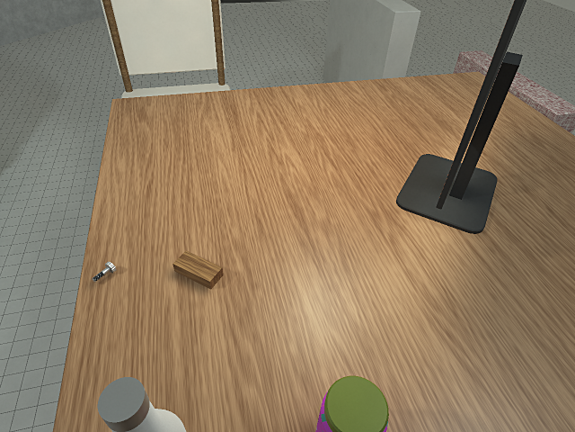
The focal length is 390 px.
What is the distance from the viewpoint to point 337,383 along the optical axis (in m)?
0.406

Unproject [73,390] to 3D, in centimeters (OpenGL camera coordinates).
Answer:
(-27.1, -21.9, -49.2)

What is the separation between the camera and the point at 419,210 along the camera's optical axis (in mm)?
757

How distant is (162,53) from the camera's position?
1.538 meters

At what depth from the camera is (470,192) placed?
80.4 centimetres

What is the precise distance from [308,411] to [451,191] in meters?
0.519

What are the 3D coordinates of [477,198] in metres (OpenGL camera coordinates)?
(0.385, 0.036, -0.790)

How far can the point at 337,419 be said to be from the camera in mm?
379

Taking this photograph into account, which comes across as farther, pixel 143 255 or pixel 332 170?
pixel 332 170

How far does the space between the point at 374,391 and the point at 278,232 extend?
36.1 cm

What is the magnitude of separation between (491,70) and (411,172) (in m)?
0.436

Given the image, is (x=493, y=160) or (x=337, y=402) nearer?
(x=337, y=402)

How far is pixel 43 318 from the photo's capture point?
4.357 feet

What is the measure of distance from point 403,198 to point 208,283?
1.381 feet

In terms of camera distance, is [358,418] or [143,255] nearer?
[358,418]

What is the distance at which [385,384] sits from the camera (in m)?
0.510

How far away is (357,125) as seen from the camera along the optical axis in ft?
3.331
